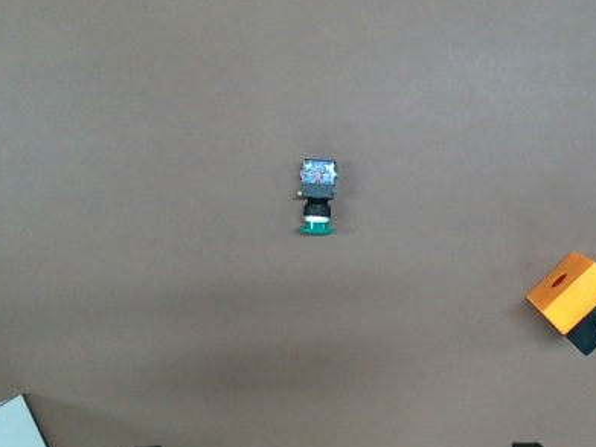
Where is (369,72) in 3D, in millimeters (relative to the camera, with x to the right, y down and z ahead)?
(77, -161, 631)

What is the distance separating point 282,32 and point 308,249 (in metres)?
0.234

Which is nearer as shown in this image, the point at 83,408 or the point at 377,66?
the point at 377,66

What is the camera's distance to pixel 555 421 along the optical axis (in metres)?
0.633

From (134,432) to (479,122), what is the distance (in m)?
0.532

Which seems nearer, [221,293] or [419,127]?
[419,127]

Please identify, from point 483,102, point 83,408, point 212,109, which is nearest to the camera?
point 483,102

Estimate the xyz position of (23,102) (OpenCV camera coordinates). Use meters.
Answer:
(-0.300, -0.132, 0.697)

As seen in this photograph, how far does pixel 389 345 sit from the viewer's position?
0.656 metres

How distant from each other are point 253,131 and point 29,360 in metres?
0.377

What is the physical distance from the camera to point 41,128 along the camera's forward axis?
697mm

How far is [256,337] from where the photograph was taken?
26.77 inches

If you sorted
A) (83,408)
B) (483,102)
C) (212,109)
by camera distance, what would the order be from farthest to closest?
1. (83,408)
2. (212,109)
3. (483,102)

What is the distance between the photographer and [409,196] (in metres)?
0.636

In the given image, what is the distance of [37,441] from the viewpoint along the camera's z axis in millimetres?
715

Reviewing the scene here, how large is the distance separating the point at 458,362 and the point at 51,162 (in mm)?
508

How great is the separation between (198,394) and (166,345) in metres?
0.068

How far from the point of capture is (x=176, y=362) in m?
0.698

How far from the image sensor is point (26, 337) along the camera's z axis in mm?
725

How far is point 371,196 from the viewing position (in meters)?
0.643

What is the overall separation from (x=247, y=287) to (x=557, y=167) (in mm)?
366

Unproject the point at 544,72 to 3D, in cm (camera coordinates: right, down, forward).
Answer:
(26.1, -16.0, 59.9)

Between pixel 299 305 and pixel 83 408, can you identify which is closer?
pixel 299 305
